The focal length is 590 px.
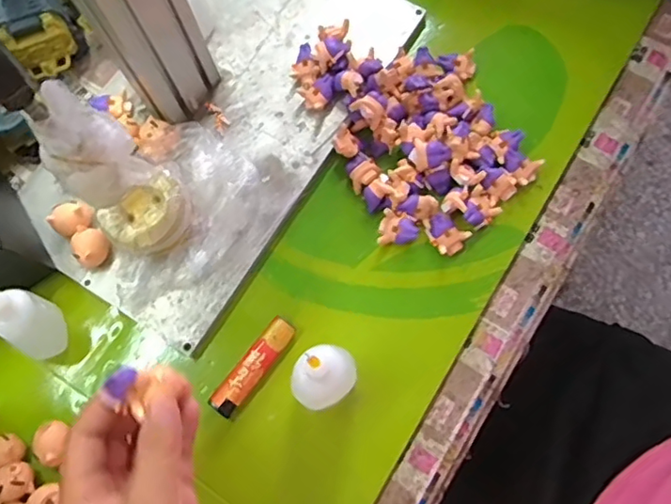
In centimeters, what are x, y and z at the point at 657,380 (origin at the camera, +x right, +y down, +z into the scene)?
(27.0, 10.7, 49.6)

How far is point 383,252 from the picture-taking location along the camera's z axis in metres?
0.46

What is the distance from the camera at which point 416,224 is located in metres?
0.46

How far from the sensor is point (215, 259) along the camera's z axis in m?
0.46

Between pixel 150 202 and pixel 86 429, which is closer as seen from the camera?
pixel 86 429

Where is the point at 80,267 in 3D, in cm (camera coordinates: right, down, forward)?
(-20.0, 1.2, 46.4)

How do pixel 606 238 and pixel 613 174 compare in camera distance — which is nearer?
pixel 613 174

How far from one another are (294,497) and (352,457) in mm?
48

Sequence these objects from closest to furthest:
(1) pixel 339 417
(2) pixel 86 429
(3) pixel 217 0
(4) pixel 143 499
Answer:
(4) pixel 143 499 < (2) pixel 86 429 < (1) pixel 339 417 < (3) pixel 217 0

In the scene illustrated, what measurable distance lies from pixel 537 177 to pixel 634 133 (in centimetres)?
9.6

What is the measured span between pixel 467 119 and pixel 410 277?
137 mm

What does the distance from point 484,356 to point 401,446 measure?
88 millimetres

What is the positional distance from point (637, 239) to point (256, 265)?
0.92 meters

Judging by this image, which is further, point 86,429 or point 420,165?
point 420,165

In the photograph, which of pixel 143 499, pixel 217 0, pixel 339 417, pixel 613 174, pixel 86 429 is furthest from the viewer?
pixel 217 0

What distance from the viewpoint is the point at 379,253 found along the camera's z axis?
46.5 cm

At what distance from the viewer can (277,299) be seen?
453 mm

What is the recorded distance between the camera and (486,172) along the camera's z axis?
17.96 inches

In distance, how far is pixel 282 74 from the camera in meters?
0.51

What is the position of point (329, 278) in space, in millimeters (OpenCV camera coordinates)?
(-5, 21, 460)

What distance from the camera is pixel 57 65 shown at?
20.10 inches

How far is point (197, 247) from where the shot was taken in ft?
1.47

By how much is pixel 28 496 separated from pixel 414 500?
266 millimetres
